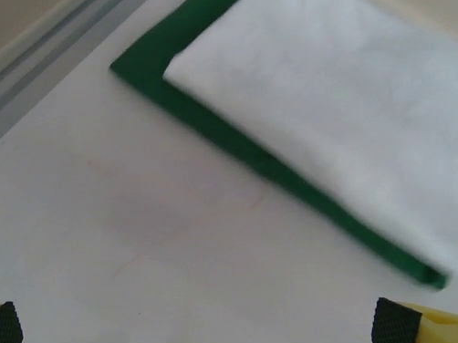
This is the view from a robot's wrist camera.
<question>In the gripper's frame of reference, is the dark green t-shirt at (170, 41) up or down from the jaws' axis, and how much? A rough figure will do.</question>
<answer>Move 0.05 metres up.</answer>
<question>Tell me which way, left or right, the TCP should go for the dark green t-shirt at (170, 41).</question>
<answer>From what I can see, left.</answer>
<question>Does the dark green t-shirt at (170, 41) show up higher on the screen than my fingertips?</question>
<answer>Yes.</answer>
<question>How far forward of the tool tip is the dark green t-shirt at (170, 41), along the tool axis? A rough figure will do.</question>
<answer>0.25 metres from the fingertips.</answer>
